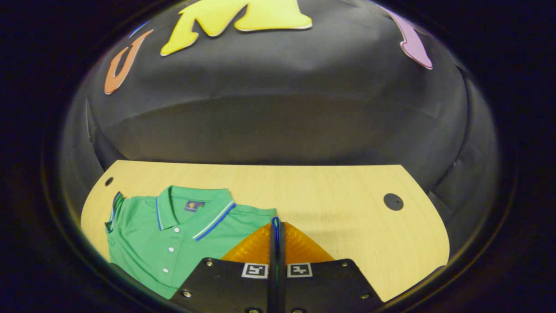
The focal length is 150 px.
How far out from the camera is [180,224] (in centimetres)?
19.0

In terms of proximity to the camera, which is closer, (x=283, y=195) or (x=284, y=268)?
(x=284, y=268)

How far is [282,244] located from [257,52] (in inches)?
12.00

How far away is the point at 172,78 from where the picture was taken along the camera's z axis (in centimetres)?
21.0

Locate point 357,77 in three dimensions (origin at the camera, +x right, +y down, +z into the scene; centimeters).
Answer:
(15.2, -17.5, 21.3)

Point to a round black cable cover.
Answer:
(392, 202)

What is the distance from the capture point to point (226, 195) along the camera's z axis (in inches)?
10.23

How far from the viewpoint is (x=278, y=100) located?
10.14 inches

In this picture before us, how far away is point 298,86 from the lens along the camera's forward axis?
237 millimetres

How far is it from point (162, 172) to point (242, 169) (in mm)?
228

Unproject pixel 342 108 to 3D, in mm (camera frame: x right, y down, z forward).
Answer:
(127, -110, 260)

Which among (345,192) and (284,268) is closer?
(284,268)

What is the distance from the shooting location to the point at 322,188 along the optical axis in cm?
28.1

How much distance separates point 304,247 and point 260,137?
260 millimetres

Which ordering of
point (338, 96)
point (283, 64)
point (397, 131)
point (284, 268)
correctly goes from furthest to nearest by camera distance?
point (397, 131)
point (338, 96)
point (283, 64)
point (284, 268)

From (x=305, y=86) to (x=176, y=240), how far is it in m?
0.38

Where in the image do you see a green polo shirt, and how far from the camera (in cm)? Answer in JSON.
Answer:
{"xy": [167, 237], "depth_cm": 16.0}

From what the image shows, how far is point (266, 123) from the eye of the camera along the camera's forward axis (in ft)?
0.95

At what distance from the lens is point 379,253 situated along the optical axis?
140 millimetres

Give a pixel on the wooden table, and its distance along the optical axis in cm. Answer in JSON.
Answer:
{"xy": [340, 201], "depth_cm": 24.8}
